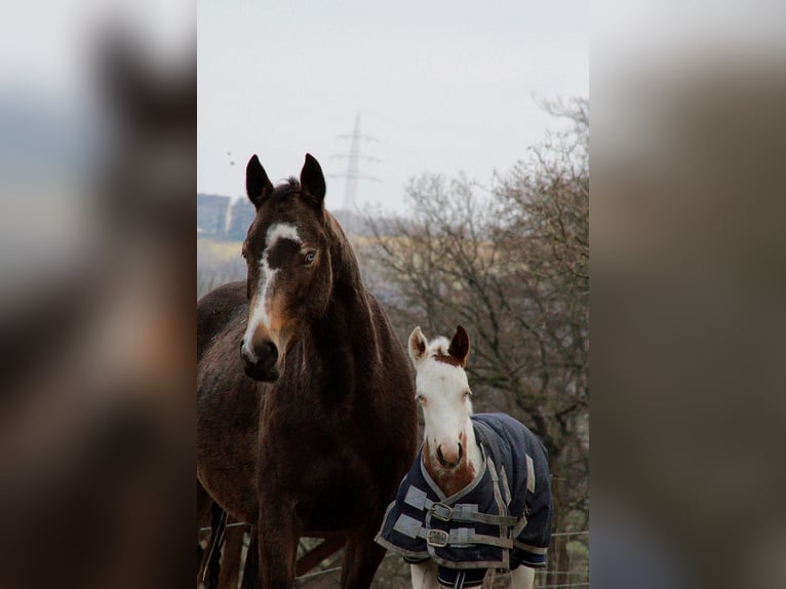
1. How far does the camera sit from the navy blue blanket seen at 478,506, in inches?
153.8
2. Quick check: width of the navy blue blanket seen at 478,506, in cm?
52.0
